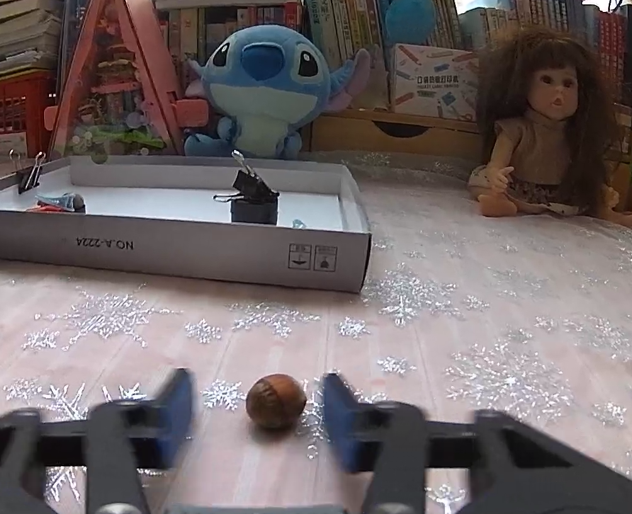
camera to the black cylinder located at (253, 198) distance pls
A. 32 cm
B. 46 cm
Answer: A. 32 cm
What's the camera's distance to the spot at (162, 349)?
A. 19 cm
B. 30 cm
Answer: A. 19 cm
How much further from the lens than the brown nut located at (276, 401) is the doll located at (546, 119)?
A. 23 cm
B. 34 cm
Answer: B. 34 cm
From the viewpoint of this shot, is the spot at (202, 237) under 19 cm away?
A. Yes
B. No
Answer: B. No
Estimate how far the brown nut located at (276, 401) lies from the black cylinder located at (253, 198) in the physical scene.
A. 11 cm
B. 19 cm
Answer: B. 19 cm
Is the distance from the camera to the white cardboard tray located at (150, 245) smaller than the distance from the camera to the spot at (584, 259)?
A. Yes
B. No
Answer: A. Yes
need distance the spot at (202, 237) to the doll located at (546, 119)
A. 77 cm
B. 26 cm
C. 44 cm
Answer: C. 44 cm
